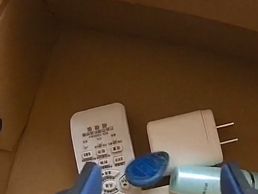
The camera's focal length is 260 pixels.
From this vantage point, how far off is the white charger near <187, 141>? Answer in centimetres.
~18.1 cm.
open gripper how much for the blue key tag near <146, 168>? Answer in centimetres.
~2.9 cm.
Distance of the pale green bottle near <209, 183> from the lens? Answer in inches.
~6.4 in.
